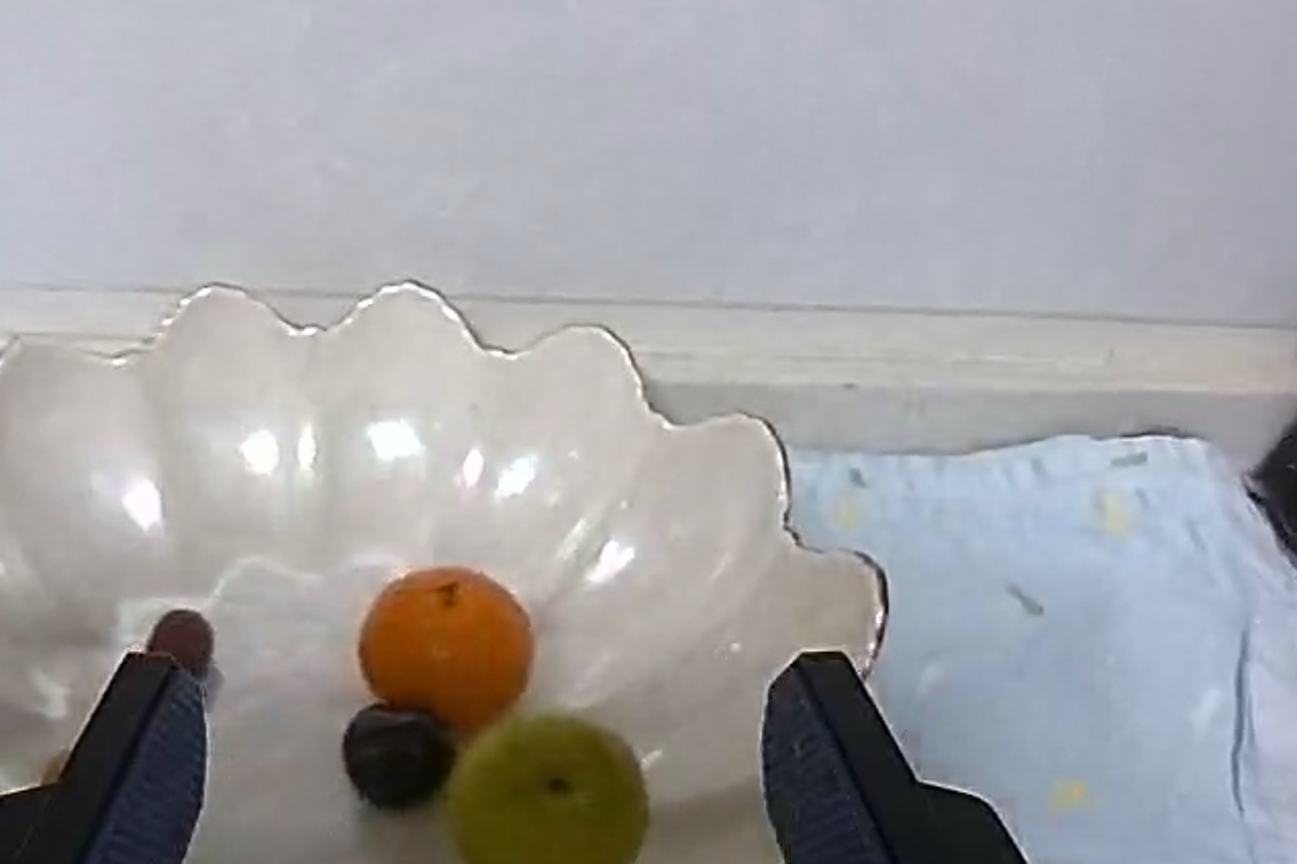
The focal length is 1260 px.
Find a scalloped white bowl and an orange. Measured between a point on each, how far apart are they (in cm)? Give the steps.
Scalloped white bowl: at (256, 476), depth ≈ 39.2 cm
Orange: at (448, 642), depth ≈ 32.0 cm
Offset across the image ≈ 7.2 cm
Depth offset = 39.2 - 32.0 = 7.2 cm
Distance = √(offset across the image² + depth offset²) = √(7.2² + 7.2²) = 10.2 cm
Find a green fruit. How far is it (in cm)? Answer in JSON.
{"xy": [550, 799], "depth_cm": 27.0}
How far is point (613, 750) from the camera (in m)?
0.279
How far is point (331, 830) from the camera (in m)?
0.306
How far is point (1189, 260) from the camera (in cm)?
40.9
